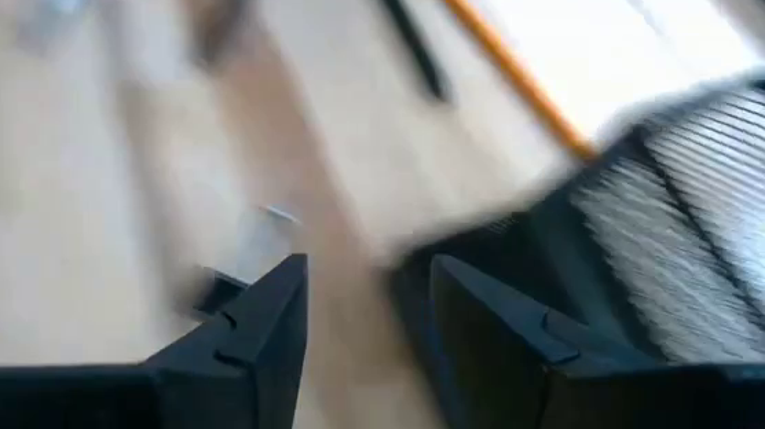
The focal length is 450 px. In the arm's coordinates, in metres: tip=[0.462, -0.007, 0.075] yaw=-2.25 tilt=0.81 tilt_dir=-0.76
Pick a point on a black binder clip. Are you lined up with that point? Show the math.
Black binder clip: pixel (240, 261)
Going straight down, the gripper lands at: (343, 325)
Error right in the image ~ -0.043 m
Error up in the image ~ 0.024 m
Image right, in the arm's axes = (cos(yaw), sin(yaw)) = (cos(-2.25), sin(-2.25)) = (-0.628, -0.778)
Image up, in the arm's axes = (-sin(yaw), cos(yaw)) = (0.778, -0.628)
Move = error right * image right + error up * image up = -0.043 * (-0.628, -0.778) + 0.024 * (0.778, -0.628) = (0.046, 0.018) m
Target = tip + move = (0.462, -0.007) + (0.046, 0.018) = (0.508, 0.011) m
Length of the move = sqrt(0.046**2 + 0.018**2) = 0.049 m
Lined up (within 0.02 m)? 0.049 >= 0.02, so no
